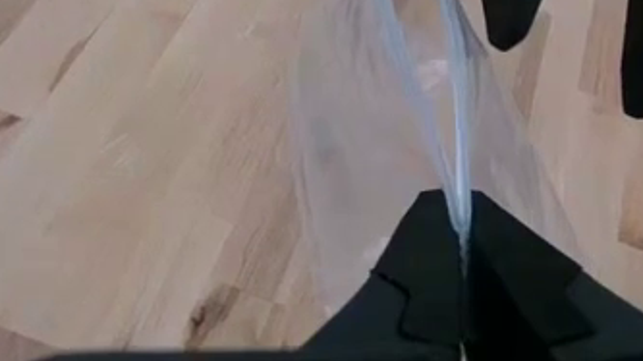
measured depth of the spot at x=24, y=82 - 38.6 cm
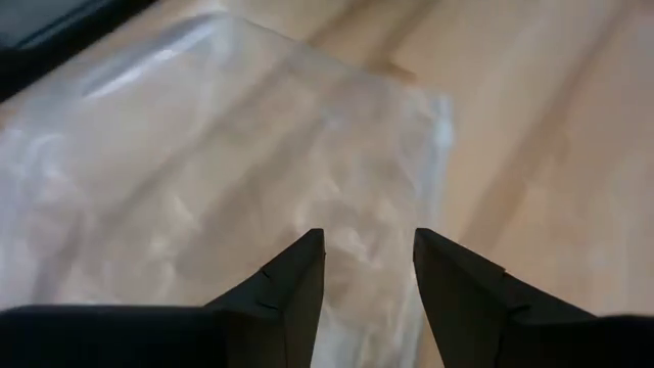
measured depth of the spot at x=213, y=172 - 20.2 cm
